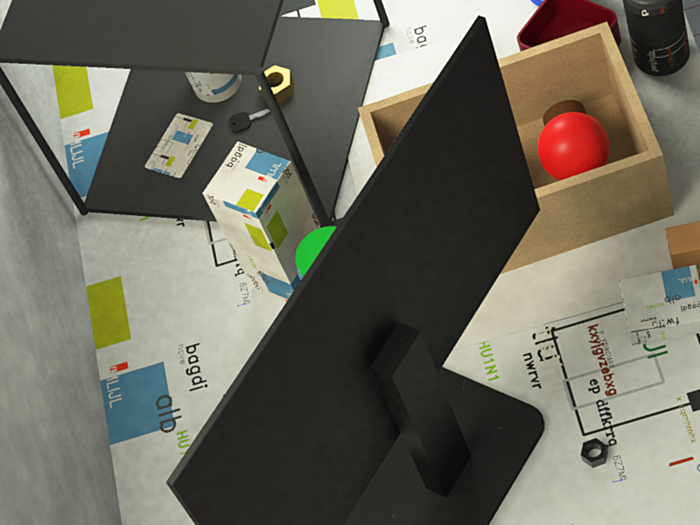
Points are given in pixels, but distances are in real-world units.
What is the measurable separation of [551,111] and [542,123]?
53 millimetres

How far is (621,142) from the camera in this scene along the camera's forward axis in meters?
2.397

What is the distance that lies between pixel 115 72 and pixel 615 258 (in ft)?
2.373

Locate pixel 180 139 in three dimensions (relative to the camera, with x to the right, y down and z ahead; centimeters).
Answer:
(-20.9, -15.2, 254.8)

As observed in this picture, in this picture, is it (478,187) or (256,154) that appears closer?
(478,187)

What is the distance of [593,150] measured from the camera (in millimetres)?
2279

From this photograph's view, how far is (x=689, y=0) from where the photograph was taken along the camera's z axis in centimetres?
326.9

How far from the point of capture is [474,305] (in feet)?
7.070

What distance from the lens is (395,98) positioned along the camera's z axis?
2.359m

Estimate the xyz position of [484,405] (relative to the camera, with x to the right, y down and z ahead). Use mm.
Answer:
(147, 156, 2250)

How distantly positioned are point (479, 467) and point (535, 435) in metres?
0.071

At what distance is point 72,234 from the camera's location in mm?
2485

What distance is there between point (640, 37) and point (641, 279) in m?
0.301

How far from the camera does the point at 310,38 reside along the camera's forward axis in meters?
2.586

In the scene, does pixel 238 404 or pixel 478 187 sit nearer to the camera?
pixel 238 404

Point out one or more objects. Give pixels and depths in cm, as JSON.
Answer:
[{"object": "nut", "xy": [284, 87], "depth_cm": 252.8}]

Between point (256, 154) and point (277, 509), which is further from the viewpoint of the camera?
point (256, 154)

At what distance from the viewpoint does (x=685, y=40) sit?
7.888 ft
